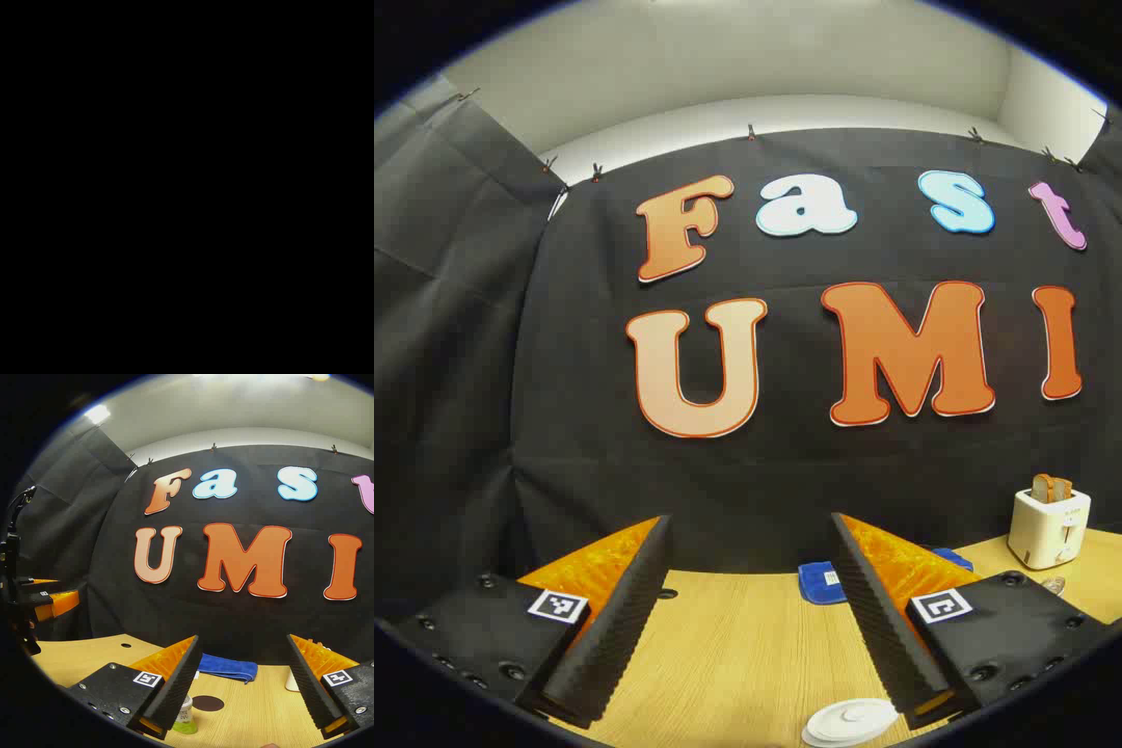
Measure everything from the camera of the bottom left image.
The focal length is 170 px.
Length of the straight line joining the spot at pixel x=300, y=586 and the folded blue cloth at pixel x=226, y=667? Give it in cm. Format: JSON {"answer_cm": 45.0}
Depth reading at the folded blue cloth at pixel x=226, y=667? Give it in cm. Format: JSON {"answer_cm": 50.3}
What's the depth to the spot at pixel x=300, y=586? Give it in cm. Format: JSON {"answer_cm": 47.9}
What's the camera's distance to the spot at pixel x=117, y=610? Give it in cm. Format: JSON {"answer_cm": 85.0}
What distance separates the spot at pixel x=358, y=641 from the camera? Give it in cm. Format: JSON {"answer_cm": 31.4}
